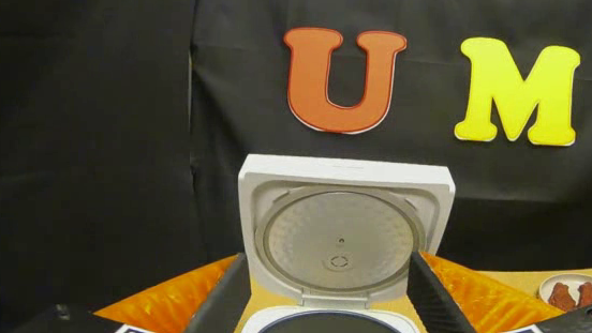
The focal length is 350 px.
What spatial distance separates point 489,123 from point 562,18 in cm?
38.4

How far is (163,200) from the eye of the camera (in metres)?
0.897

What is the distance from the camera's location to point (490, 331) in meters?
0.082

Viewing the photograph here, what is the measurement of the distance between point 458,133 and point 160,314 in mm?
811

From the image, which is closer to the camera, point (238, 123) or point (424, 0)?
point (424, 0)

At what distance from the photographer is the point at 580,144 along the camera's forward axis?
25.40 inches

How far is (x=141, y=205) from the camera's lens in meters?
0.832

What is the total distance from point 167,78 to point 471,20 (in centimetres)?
79.7

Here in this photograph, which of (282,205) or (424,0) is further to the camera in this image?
(424,0)

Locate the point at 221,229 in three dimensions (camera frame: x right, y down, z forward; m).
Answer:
(-0.226, 0.221, 1.007)

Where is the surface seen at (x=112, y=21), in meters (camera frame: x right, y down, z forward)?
(-0.438, -0.347, 0.638)

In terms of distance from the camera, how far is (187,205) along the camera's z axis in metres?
0.973

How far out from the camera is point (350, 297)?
0.429 metres

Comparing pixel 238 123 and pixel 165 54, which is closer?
pixel 165 54

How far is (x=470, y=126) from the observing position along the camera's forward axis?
2.474ft

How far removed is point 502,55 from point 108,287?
47.86 inches

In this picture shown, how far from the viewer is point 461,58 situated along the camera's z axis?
72.0 cm

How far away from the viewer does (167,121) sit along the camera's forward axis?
33.97 inches

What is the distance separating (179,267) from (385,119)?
77.5cm

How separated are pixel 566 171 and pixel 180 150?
1.032 meters

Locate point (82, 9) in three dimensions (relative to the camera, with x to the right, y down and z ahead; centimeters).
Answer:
(-48.4, -35.0, 56.1)
